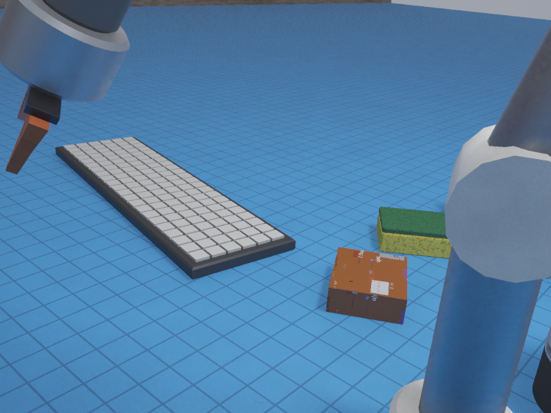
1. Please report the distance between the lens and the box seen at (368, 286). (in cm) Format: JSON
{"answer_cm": 52.0}
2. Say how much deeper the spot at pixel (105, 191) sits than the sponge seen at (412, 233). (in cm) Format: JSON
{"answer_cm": 9.5}
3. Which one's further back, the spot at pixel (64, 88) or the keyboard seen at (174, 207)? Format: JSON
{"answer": "keyboard seen at (174, 207)"}
